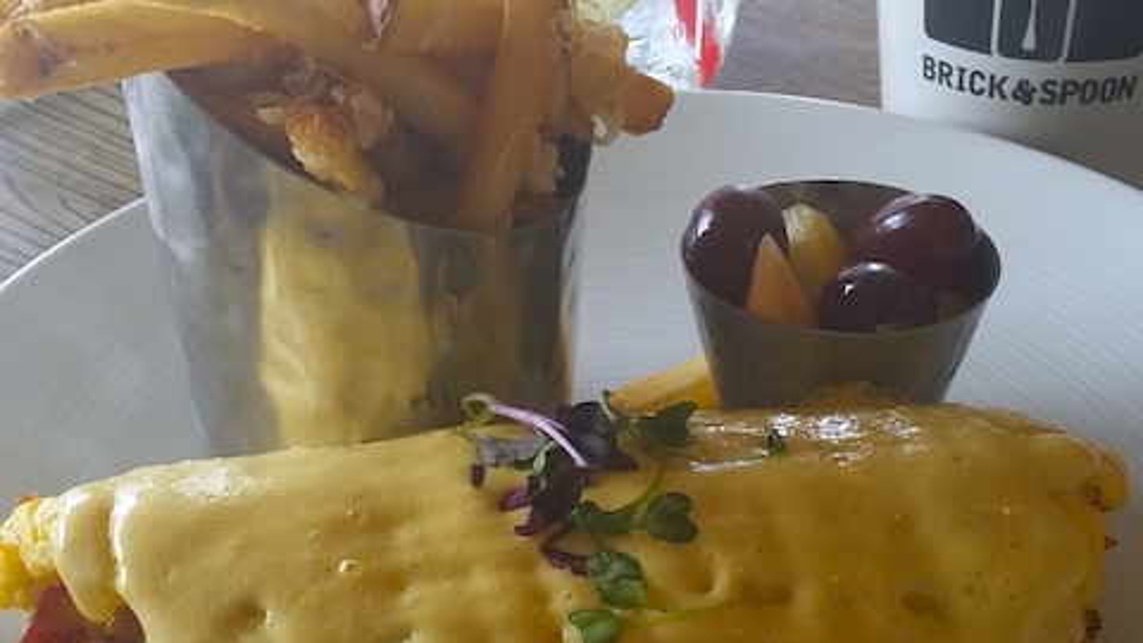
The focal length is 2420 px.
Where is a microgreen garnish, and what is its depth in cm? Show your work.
Position in the image: (567, 482)
Edges: (489, 396), (646, 608)
Span in pixels = √((646 − 489)² + (608 − 396)²) = 264 px
True span ≈ 4.8 cm
Depth = focal length × true span ÷ span in pixels = 2420 × 4.8 ÷ 264 = 44.0 cm
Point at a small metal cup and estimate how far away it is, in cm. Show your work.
Position in the image: (344, 291)
Edges: (158, 229), (572, 367)
Span in pixels = √((572 − 158)² + (367 − 229)²) = 436 px
True span ≈ 8.5 cm
Depth = focal length × true span ÷ span in pixels = 2420 × 8.5 ÷ 436 = 47.2 cm
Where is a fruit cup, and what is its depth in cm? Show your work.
Position in the image: (834, 291)
Edges: (689, 289), (991, 291)
Span in pixels = √((991 − 689)² + (291 − 289)²) = 302 px
True span ≈ 6.3 cm
Depth = focal length × true span ÷ span in pixels = 2420 × 6.3 ÷ 302 = 50.5 cm
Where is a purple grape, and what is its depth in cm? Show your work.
Position in the image: (920, 239)
Edges: (858, 227), (972, 251)
Span in pixels = √((972 − 858)² + (251 − 227)²) = 116 px
True span ≈ 2.5 cm
Depth = focal length × true span ÷ span in pixels = 2420 × 2.5 ÷ 116 = 52.2 cm
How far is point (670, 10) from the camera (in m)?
0.673
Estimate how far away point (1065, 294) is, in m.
0.566
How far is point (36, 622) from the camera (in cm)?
44.7
